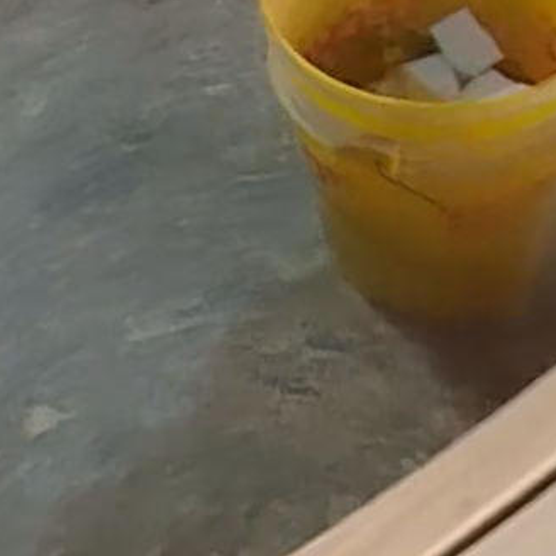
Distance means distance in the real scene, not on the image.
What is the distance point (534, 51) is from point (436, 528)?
78.6 centimetres

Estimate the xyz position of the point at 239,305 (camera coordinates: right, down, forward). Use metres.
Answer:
(-0.046, 0.035, 1.216)

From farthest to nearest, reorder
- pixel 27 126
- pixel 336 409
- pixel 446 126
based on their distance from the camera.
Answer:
pixel 27 126 → pixel 336 409 → pixel 446 126

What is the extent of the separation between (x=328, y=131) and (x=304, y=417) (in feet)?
1.15

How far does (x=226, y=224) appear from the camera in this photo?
1.29m

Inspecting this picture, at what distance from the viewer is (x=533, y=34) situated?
3.722ft

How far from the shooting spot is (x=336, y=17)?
3.805ft

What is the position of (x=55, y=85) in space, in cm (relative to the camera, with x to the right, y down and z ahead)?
(-31.8, -27.3, 144.9)

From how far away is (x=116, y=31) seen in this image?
1522mm

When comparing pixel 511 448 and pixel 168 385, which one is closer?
pixel 511 448

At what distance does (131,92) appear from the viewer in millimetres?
1444

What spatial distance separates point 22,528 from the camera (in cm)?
107.1

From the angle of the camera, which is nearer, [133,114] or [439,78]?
[439,78]

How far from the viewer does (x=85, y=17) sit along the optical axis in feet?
5.01

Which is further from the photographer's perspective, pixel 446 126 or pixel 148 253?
pixel 148 253

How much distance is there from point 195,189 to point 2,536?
51.1 centimetres

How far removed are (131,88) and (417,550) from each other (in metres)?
1.08

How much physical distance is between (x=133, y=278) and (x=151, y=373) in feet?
0.45

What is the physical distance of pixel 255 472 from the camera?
42.84 inches

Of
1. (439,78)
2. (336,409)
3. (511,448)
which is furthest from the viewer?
(439,78)

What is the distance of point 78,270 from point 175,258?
121mm

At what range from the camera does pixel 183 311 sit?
3.989 ft

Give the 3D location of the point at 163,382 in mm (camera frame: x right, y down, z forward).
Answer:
(-134, 123, 1164)
